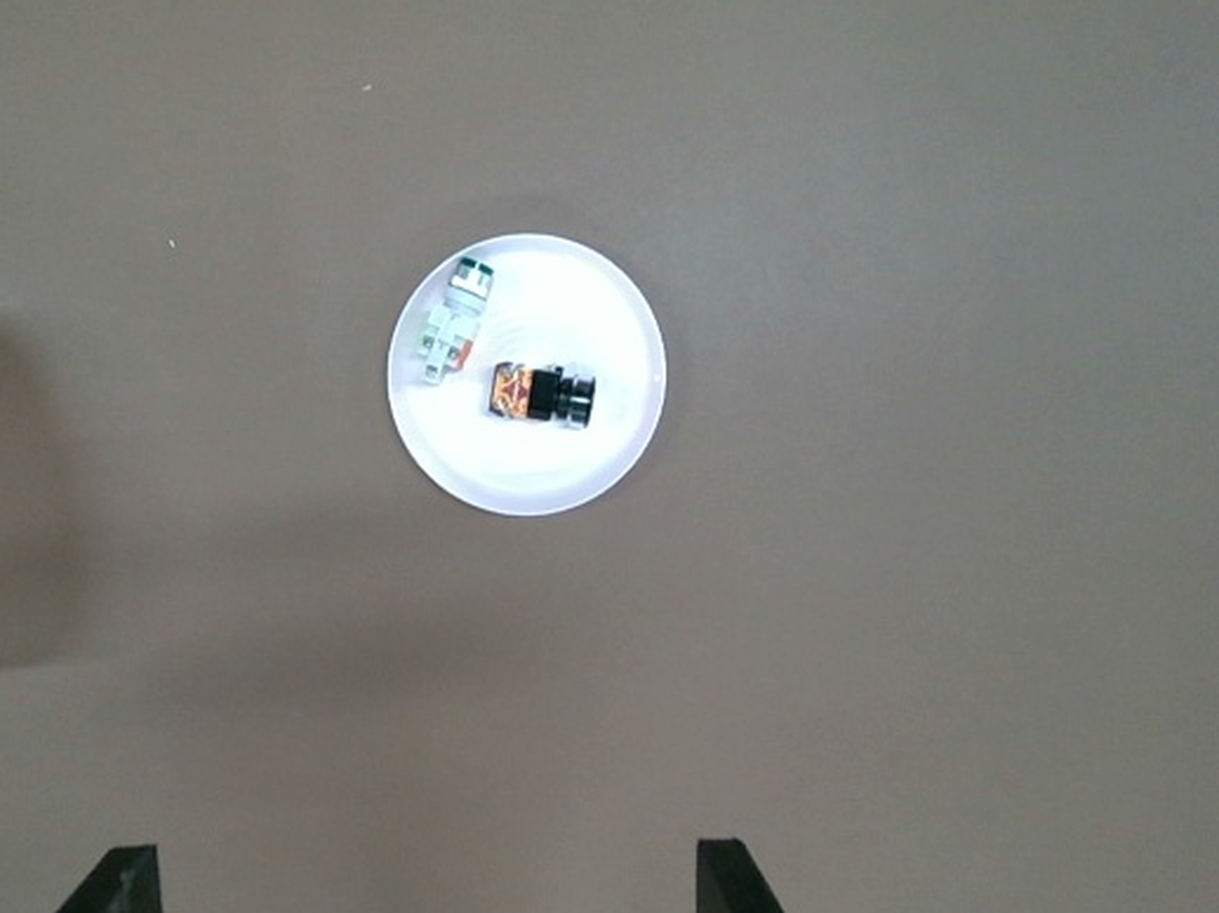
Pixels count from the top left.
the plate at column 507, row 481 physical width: 18.5 centimeters
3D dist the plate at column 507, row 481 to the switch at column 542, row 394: 6.8 centimeters
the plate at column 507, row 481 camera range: 62.7 centimeters
